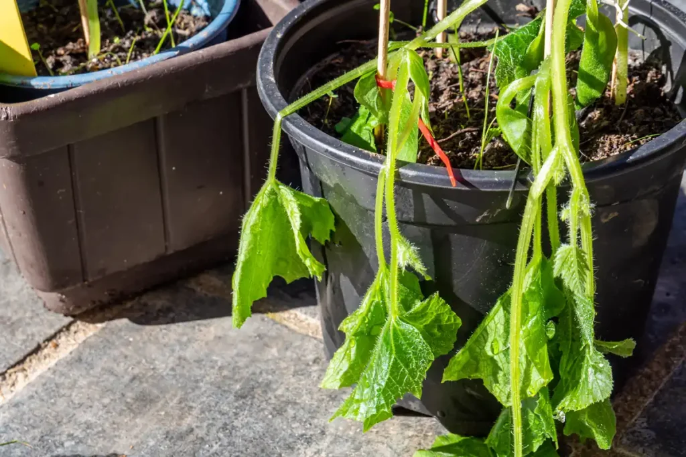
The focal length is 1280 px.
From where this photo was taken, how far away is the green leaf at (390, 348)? That's 75.0 cm.
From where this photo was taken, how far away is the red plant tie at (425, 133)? That's 76.2 cm.
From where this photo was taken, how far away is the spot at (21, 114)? That's 84.9 cm.
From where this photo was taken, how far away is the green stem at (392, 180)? That's 72.0 cm.
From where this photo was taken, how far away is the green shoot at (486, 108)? That's 79.1 cm.
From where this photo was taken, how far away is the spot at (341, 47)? That's 92.5 cm.
